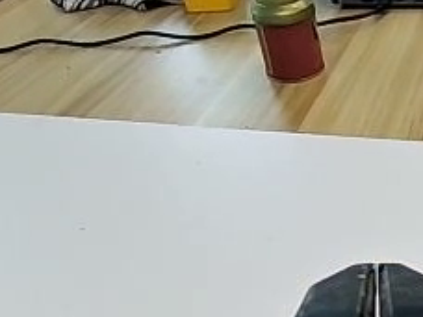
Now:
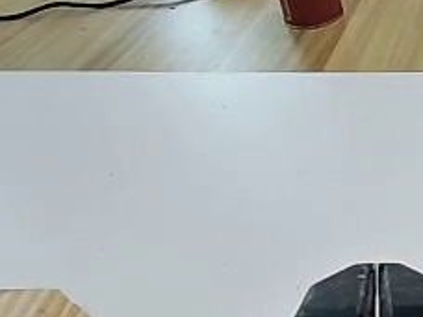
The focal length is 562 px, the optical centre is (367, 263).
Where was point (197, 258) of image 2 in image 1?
out of view
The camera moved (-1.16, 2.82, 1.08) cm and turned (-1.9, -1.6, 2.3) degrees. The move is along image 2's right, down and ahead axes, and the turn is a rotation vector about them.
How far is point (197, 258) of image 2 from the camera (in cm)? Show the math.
Same point in image 1: out of view, so can't triangulate
Estimated depth: about 29.4 cm
